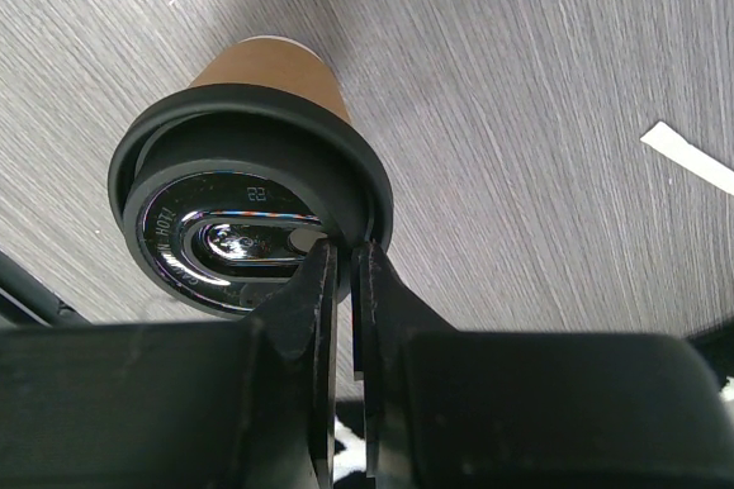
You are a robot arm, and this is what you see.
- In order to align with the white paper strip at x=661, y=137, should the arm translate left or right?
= right
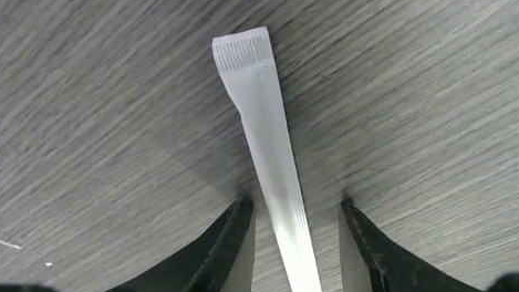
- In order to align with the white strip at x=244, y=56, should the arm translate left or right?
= left
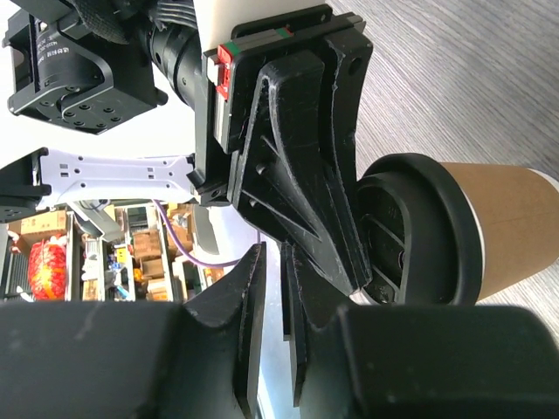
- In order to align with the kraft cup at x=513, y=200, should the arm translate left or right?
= right
